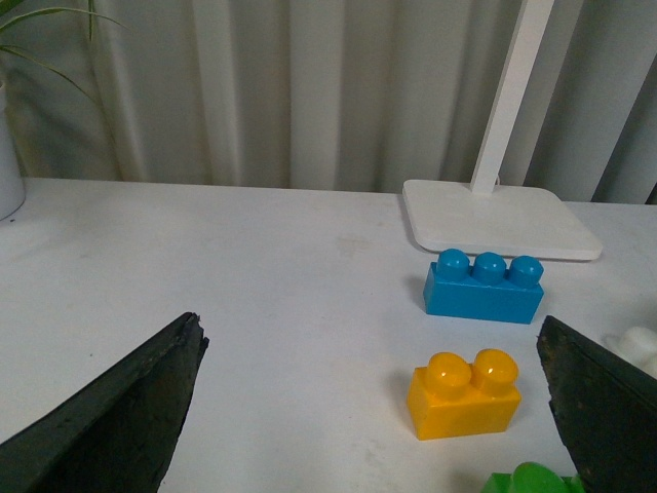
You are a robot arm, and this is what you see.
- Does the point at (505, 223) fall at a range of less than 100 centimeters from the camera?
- yep
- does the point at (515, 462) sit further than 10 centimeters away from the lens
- yep
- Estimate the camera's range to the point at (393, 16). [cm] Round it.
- roughly 54 centimeters
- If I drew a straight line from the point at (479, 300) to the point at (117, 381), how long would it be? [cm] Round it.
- roughly 34 centimeters
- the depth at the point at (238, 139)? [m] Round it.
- roughly 0.59 meters
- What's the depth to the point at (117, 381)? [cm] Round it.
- roughly 7 centimeters
